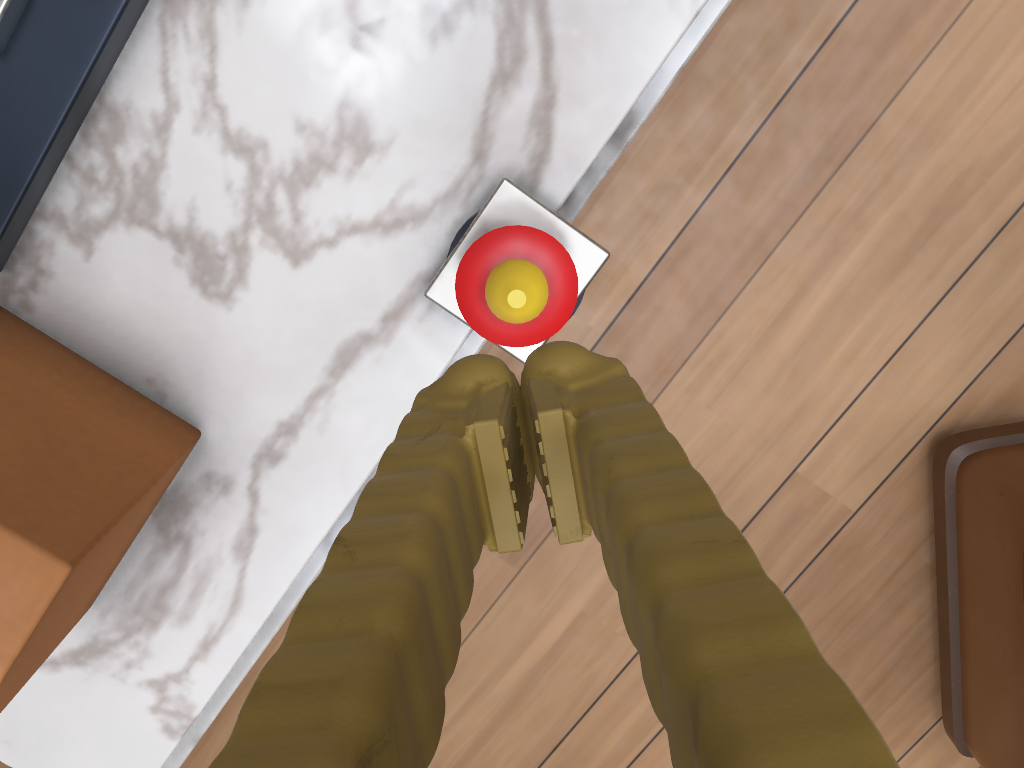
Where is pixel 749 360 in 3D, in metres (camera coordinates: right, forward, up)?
(0.371, 1.407, 0.037)

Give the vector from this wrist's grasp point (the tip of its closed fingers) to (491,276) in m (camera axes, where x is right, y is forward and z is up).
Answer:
(-0.013, 0.159, 0.059)

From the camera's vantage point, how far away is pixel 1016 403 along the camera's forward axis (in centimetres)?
142.7

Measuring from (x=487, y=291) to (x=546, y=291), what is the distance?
2.6 centimetres

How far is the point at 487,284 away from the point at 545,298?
0.086ft

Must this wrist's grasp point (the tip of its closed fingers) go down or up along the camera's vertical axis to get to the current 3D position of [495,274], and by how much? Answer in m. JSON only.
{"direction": "up", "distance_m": 0.059}

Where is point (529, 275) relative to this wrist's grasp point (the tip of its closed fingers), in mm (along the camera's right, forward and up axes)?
(3, 155, 59)

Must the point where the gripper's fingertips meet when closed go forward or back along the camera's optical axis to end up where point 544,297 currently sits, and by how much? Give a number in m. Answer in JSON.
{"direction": "forward", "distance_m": 0.161}

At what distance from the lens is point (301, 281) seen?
0.453 m

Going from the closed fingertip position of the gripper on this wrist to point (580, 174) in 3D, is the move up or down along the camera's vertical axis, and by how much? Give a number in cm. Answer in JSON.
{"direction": "up", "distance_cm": 11.4}

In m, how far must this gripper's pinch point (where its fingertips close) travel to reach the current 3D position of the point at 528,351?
0.217

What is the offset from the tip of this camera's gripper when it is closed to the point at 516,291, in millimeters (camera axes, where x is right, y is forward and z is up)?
(-2, 148, 51)

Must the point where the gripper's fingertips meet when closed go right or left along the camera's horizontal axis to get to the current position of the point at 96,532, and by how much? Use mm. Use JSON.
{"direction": "left", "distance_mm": 169}

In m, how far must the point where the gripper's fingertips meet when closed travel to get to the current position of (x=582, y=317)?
1.165

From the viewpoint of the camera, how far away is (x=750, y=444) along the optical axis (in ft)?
4.751

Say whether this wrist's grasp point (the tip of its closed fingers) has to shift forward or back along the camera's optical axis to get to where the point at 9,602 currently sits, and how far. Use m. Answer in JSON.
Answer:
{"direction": "forward", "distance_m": 0.104}

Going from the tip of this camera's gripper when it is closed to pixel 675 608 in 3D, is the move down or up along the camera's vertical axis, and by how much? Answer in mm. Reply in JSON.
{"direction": "down", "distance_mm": 17}

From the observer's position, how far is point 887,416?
1434 mm

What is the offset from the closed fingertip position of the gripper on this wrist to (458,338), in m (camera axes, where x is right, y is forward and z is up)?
(-0.032, 0.228, 0.035)

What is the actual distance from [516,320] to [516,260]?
0.026 meters
